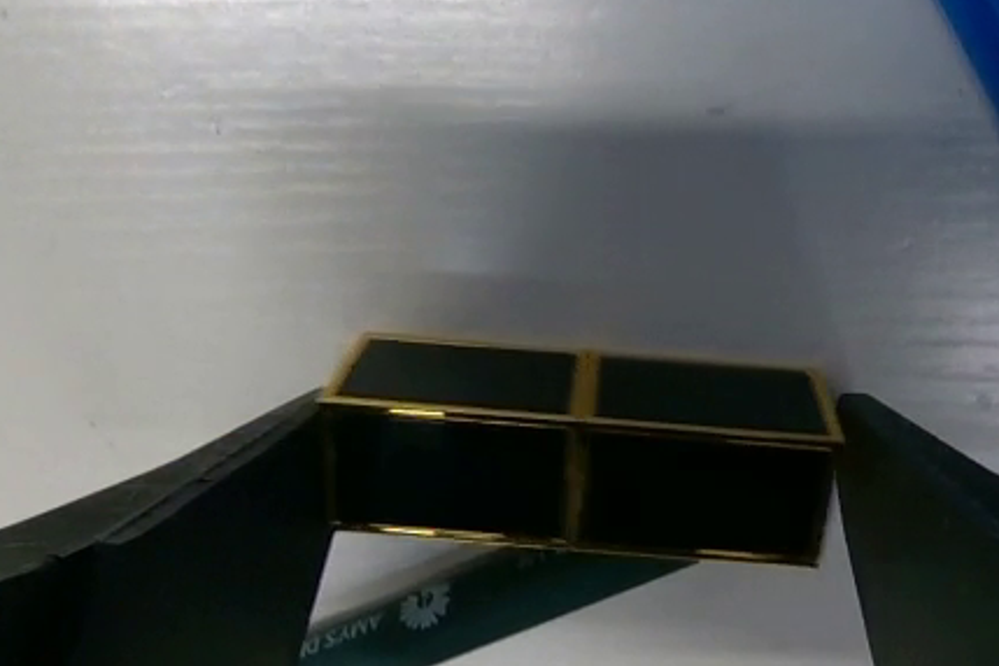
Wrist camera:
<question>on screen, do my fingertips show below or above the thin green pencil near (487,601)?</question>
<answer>The fingertips appear above the thin green pencil near (487,601) in the photo.</answer>
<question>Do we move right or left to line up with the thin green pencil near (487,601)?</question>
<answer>Should be left.</answer>
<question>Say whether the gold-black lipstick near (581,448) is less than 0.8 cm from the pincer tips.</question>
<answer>No</answer>
